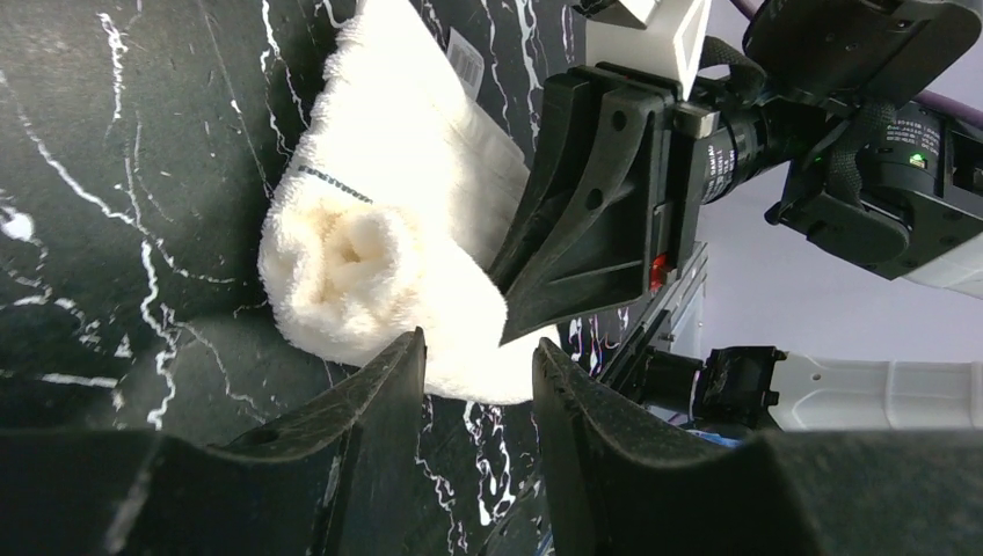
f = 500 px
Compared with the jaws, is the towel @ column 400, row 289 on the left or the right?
left

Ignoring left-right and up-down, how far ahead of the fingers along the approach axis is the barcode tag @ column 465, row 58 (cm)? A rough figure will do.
17cm

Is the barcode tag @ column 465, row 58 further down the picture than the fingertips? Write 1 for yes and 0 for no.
0

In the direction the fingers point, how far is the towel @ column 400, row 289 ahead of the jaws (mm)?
25mm

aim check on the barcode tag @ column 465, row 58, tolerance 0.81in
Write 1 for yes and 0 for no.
1

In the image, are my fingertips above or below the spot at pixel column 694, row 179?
below

